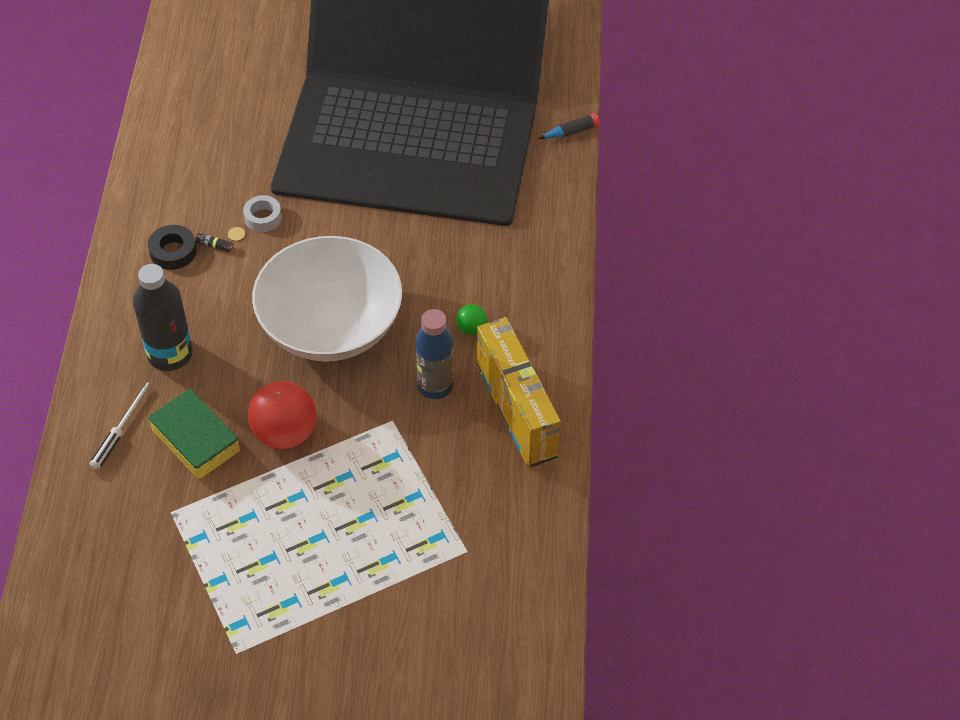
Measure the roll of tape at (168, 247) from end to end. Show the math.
Real span ≈ 6.1 cm
Edges: (149, 252), (194, 241)
Span in the image = √((194 − 149)² + (252 − 241)²) = 46 px
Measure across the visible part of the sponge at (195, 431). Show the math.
Real span ≈ 7.0 cm
Edges: (174, 452), (215, 414)
Span in the image = √((215 − 174)² + (452 − 414)²) = 56 px
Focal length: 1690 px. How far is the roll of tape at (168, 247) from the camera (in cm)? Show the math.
Depth = focal length × real span / span in the image = 1690 × 6.1 / 46 = 224.1 cm
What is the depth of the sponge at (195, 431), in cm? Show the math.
Depth = focal length × real span / span in the image = 1690 × 7.0 / 56 = 211.2 cm
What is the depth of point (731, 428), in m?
2.996
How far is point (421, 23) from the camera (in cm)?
241.7
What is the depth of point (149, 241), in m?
2.270
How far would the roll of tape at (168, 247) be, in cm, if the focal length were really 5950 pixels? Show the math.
Depth = focal length × real span / span in the image = 5950 × 6.1 / 46 = 789.0 cm
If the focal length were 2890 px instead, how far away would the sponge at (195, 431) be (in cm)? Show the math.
Depth = focal length × real span / span in the image = 2890 × 7.0 / 56 = 361.2 cm
